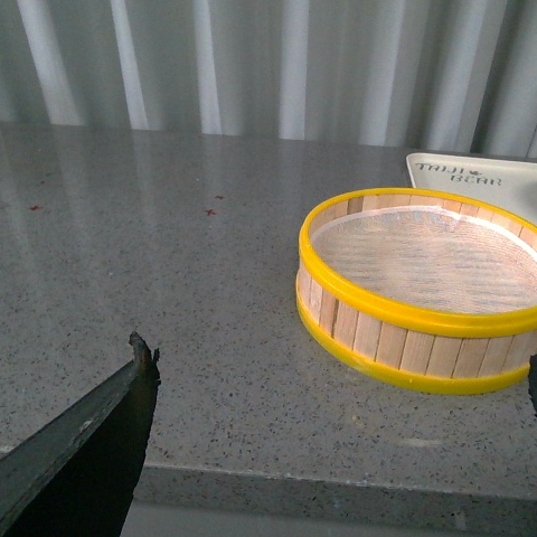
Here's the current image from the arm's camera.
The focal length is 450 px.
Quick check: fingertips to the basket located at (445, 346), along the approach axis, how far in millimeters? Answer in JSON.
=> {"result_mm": 151}
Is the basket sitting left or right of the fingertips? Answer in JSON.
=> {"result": "right"}
